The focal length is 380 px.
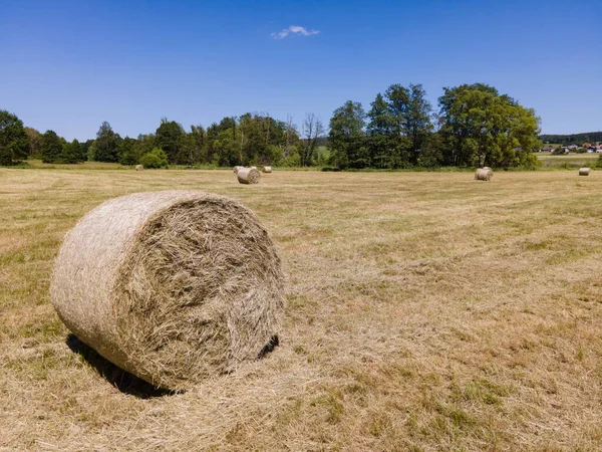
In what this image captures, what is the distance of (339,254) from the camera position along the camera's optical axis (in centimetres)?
905

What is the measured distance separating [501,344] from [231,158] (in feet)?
241

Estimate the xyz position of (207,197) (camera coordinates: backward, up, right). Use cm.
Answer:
(-443, 33, -108)

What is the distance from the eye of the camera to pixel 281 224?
1259 cm

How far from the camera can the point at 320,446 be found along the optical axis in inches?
123

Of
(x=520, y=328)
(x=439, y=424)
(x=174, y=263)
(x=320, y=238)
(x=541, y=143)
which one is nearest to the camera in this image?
(x=439, y=424)

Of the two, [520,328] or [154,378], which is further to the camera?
[520,328]

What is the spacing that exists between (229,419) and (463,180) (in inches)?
1380

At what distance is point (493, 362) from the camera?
4383 millimetres

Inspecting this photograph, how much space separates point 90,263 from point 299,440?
2587mm

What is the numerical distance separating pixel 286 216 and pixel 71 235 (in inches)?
396

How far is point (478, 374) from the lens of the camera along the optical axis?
4148mm

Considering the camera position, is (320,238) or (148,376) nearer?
(148,376)

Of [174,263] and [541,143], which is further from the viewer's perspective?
[541,143]

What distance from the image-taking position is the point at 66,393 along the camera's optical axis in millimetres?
3760

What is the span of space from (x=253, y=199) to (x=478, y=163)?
50042mm

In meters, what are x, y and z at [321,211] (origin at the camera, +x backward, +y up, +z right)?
(-15.46, 0.58, 0.83)

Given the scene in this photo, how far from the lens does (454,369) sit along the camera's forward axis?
424 centimetres

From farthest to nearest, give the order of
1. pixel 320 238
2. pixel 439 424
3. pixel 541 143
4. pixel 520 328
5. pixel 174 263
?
pixel 541 143 > pixel 320 238 > pixel 520 328 > pixel 174 263 > pixel 439 424

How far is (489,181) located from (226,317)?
33.8m

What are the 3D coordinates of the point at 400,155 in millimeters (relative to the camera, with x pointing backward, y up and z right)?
(-59219, 10892, 15373)

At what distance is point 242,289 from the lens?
15.1 feet

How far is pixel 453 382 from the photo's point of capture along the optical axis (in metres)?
3.97
